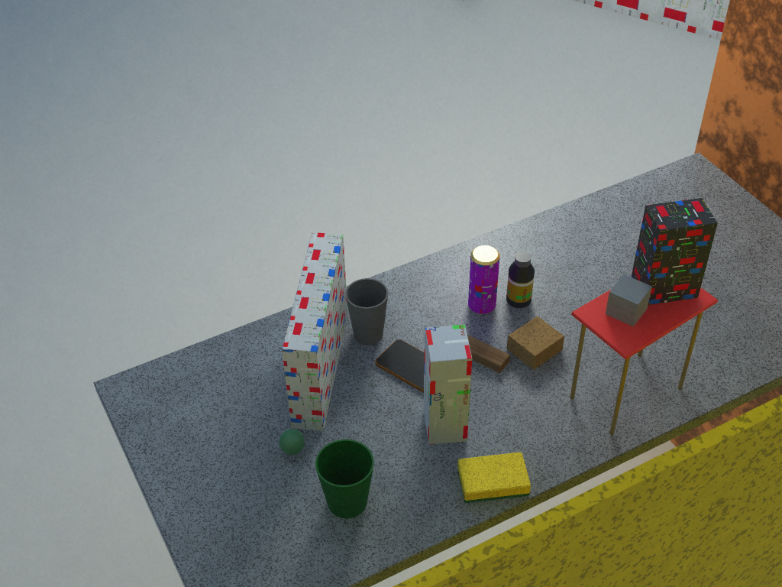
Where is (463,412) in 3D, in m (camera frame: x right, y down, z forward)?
(0.118, 0.195, 1.749)

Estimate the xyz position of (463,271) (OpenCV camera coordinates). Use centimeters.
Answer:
(14.4, -4.3, 210.3)

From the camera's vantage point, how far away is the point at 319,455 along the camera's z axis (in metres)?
1.659

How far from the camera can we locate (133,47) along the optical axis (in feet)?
14.336

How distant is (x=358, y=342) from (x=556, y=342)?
14.21 inches

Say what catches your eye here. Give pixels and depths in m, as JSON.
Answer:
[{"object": "sponge", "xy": [493, 477], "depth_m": 1.717}]

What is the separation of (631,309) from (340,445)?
50.4 cm

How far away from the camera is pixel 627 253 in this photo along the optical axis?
213.5 cm

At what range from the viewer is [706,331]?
198.0 centimetres

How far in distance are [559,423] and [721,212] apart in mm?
683

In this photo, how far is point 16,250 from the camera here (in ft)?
11.449

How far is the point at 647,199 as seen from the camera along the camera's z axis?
2.254 meters

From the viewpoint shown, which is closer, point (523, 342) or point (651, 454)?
point (523, 342)

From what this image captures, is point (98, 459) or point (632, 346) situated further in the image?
point (98, 459)

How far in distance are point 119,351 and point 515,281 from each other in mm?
1581

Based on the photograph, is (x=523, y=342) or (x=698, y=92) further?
(x=698, y=92)

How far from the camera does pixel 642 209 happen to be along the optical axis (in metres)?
2.231

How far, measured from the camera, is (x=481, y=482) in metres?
1.710
